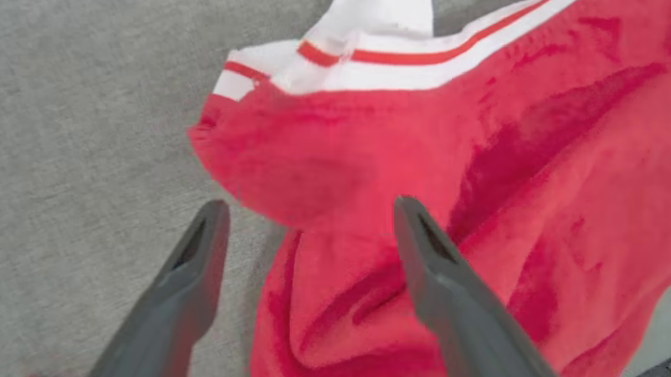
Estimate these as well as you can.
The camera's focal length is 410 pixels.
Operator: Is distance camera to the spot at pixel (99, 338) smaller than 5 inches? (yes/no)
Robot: no
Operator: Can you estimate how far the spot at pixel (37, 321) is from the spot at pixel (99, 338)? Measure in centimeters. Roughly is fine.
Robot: around 3 centimeters
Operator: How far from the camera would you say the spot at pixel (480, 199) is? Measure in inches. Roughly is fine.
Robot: around 7 inches
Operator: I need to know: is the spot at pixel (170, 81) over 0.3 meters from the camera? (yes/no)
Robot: no
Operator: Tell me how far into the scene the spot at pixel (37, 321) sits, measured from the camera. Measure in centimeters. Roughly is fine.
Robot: around 17 centimeters
